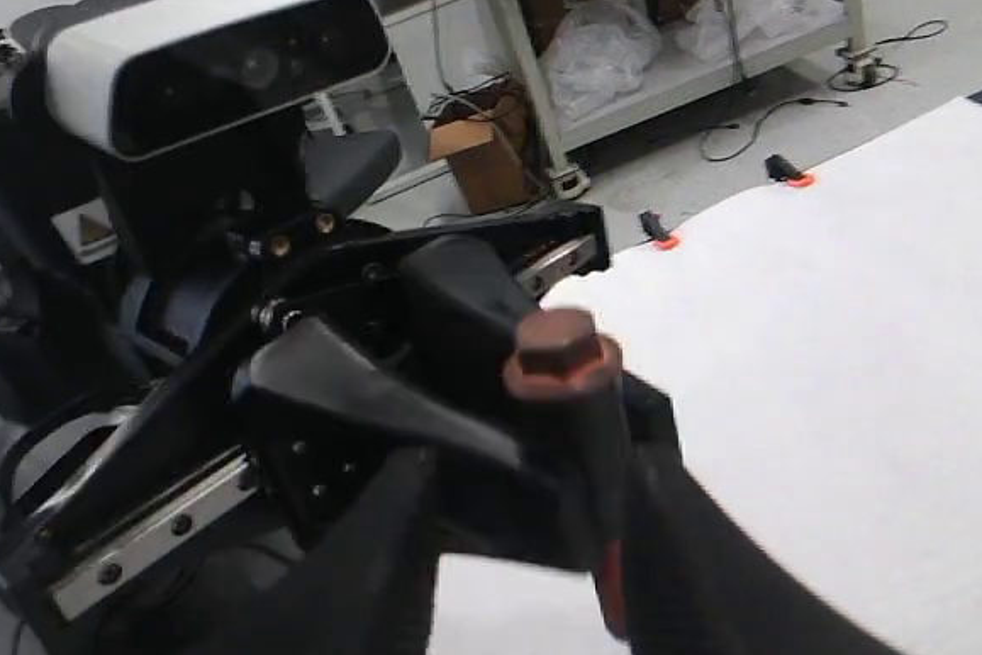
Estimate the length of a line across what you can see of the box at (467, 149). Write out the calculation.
Physical size ≈ 34.3 cm
Edges: (429, 151), (526, 147)
Size in pixels = √((526 − 429)² + (151 − 147)²) = 97 px
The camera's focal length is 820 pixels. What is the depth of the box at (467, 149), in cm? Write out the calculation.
Distance = focal length × physical size ÷ size in pixels = 820 × 34.3 ÷ 97 = 290.0 cm
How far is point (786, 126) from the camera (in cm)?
265.8
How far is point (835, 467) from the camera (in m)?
0.47
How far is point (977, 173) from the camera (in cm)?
66.5
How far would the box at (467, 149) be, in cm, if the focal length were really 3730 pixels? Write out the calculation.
Distance = focal length × physical size ÷ size in pixels = 3730 × 34.3 ÷ 97 = 1319.0 cm
